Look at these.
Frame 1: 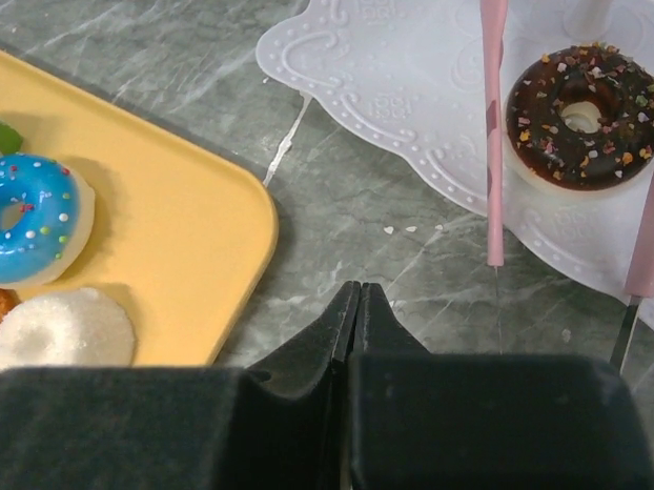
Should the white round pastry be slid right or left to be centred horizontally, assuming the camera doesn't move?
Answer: Right.
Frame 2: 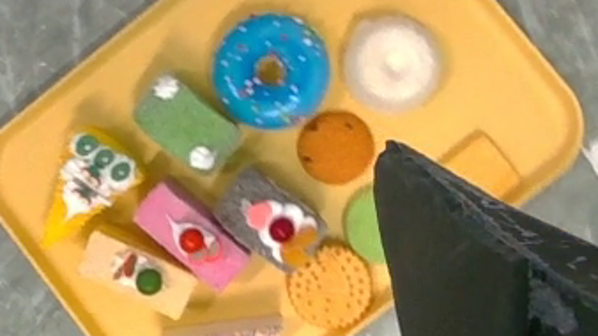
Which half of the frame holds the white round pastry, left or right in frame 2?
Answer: Right.
